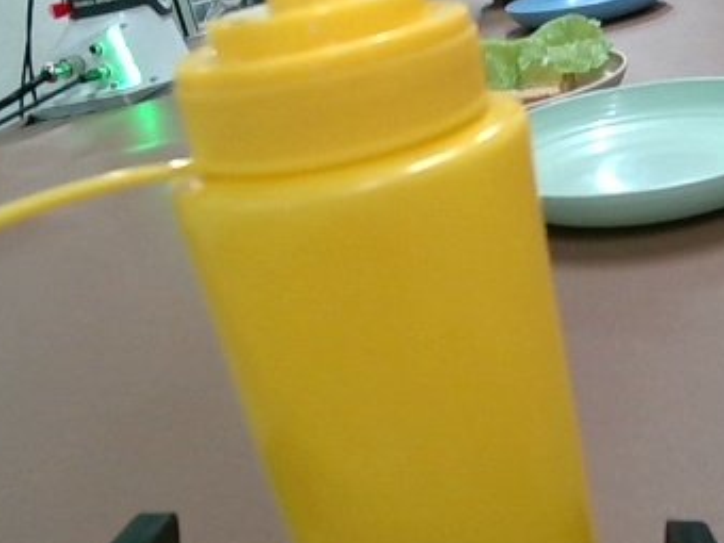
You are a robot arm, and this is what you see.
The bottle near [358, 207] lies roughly 9.9 centimetres from the fingertips.
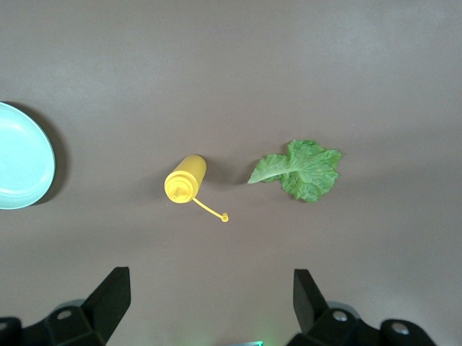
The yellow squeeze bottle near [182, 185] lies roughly 22.5 centimetres from the fingertips.
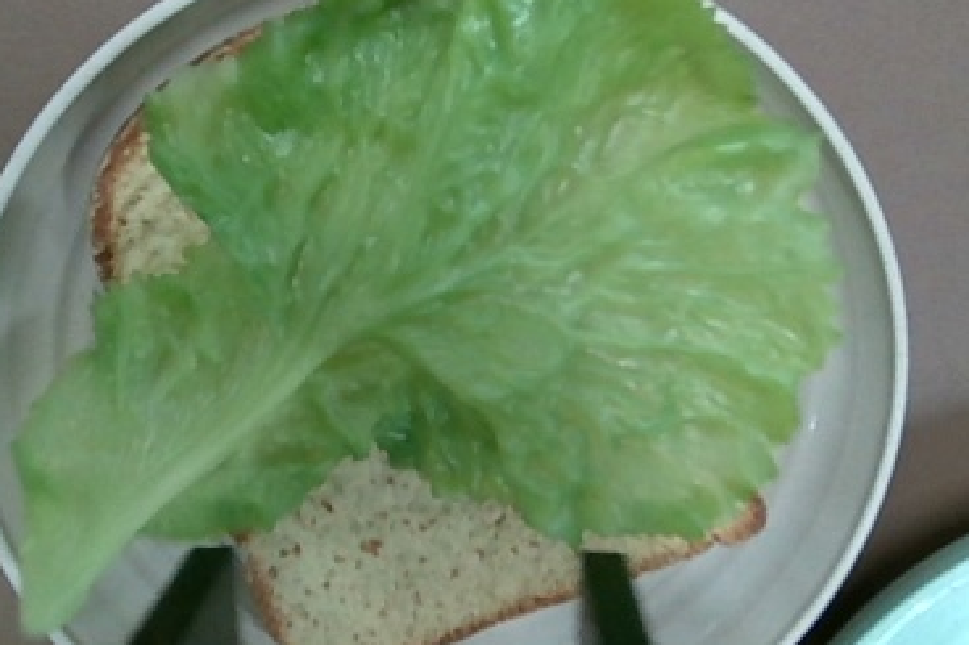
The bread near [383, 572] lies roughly 6.4 centimetres from the fingertips.
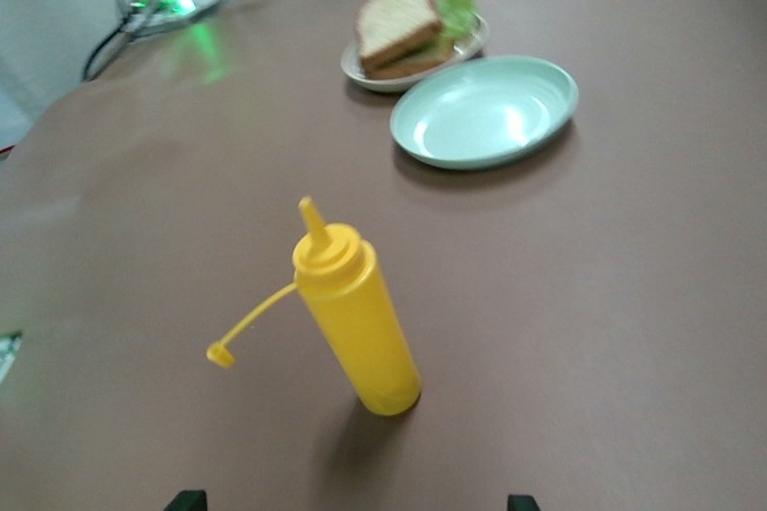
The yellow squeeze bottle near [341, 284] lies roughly 12.5 centimetres from the fingertips.
